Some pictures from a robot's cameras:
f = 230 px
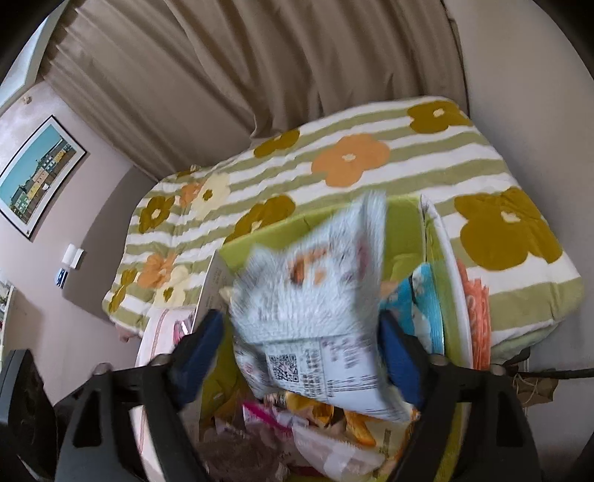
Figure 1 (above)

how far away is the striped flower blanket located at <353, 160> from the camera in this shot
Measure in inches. 25.7 inches
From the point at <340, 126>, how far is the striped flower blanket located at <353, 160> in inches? 8.8 inches
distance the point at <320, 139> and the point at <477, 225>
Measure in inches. 25.3 inches
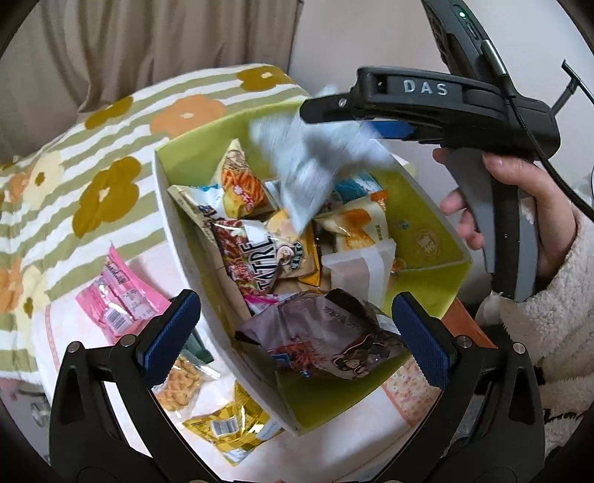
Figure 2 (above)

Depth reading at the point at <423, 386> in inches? 9.2 inches
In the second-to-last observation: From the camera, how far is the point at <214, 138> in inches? 45.8 inches
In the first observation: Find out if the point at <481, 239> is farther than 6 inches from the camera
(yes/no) Yes
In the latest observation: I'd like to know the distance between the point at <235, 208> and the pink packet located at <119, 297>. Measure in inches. 6.8 inches
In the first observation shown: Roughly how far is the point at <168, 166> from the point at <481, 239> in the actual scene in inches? 65.3 inches
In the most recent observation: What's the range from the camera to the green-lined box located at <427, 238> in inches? 9.3 inches
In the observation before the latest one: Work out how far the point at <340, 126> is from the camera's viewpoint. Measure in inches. 30.2 inches
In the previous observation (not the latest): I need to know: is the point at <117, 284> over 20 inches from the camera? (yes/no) Yes
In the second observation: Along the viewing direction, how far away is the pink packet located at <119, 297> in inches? 7.5 inches
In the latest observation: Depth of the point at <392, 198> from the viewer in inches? 10.4 inches
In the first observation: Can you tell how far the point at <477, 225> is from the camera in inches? 13.7 inches
